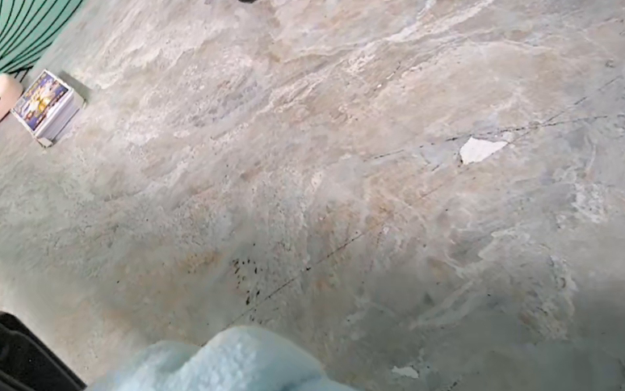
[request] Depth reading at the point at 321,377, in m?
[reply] The estimated depth of the point at 321,377 from the camera is 0.117 m.
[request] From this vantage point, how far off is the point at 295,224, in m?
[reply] The distance between the camera and the point at 295,224 comes out to 0.320 m.
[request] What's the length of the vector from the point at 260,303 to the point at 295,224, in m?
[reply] The point at 295,224 lies at a distance from the point at 260,303 of about 0.048 m.
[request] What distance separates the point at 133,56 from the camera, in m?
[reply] From the viewpoint of this photo, the point at 133,56 is 0.518 m away.
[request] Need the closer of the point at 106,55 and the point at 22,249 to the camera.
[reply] Of the point at 106,55 and the point at 22,249, the lower depth value goes to the point at 22,249.
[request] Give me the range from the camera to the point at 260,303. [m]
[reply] The camera depth at the point at 260,303 is 0.301 m.
